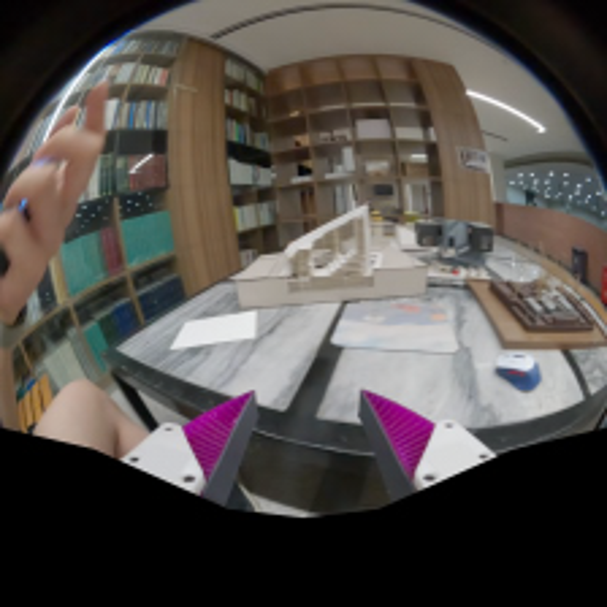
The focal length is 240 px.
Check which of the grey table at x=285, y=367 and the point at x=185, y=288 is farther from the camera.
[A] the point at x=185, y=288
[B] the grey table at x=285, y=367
A
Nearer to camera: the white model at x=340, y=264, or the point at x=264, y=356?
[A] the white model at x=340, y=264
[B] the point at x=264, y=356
B
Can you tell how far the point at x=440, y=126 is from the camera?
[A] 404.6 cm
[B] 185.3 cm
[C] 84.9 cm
B
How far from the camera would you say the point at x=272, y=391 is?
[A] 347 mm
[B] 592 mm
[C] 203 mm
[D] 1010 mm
A
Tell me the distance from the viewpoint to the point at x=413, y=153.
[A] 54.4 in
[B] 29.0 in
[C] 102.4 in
C
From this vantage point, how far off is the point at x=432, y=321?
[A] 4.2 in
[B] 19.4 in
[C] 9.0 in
B
